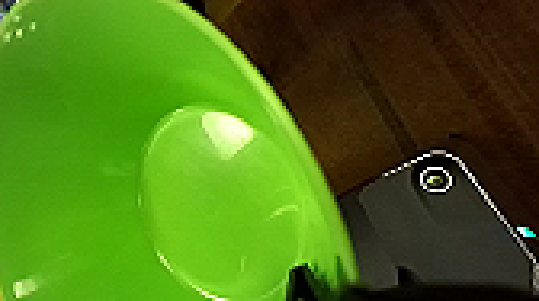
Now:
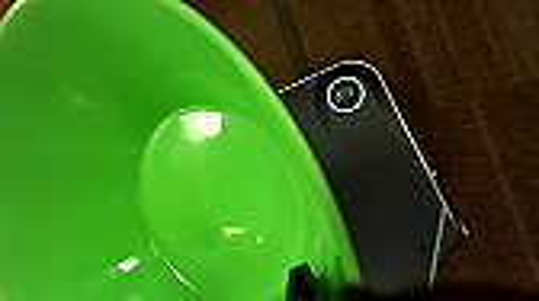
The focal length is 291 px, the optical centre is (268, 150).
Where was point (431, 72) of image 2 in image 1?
[534, 131]
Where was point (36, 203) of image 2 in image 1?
out of view
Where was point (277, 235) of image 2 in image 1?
out of view
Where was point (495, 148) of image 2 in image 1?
out of view
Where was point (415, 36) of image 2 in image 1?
[510, 102]
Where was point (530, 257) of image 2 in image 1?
out of view
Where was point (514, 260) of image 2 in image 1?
out of view
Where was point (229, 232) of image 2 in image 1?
out of view
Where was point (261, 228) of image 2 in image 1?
out of view
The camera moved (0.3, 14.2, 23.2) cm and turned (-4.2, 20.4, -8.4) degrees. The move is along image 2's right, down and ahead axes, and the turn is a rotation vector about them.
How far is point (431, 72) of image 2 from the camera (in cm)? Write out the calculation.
Match in image 1: (534, 131)
Lens distortion: small
Without the rotation = (534, 131) rotated by (4.2, -20.4, 8.4) degrees = (388, 140)
Parallax in y = 140 − 72 = 68 px
Pixels from centre = 140 − 150 = -10 px
Depth = (focal length × move down − pixels from centre × move ahead) / parallax = (291 × 14.2 − (-10) × 23.2) / 68 = (4132.2 − (-232)) / 68 = 4364.2 / 68 = 64.2 cm
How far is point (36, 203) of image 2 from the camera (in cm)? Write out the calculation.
Match in image 1: out of view, so can't triangulate
Depth ≈ 15.9 cm
